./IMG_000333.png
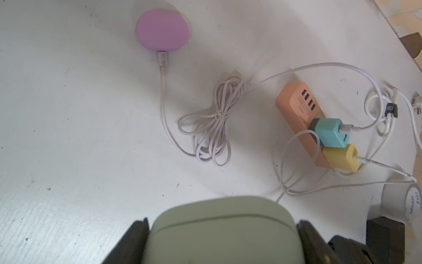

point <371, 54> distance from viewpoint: 50.1 cm
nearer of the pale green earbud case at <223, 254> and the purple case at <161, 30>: the pale green earbud case
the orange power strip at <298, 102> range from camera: 35.5 cm
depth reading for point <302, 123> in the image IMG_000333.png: 36.4 cm
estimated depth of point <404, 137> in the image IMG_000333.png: 58.8 cm
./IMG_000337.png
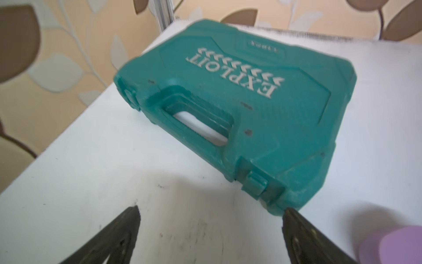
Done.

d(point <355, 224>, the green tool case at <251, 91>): 15.0 cm
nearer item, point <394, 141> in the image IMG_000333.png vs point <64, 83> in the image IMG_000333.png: point <64, 83> in the image IMG_000333.png
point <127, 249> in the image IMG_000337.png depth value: 8.4 cm
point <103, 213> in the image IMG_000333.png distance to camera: 26.7 cm
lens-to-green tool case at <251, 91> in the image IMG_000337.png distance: 15.3 cm
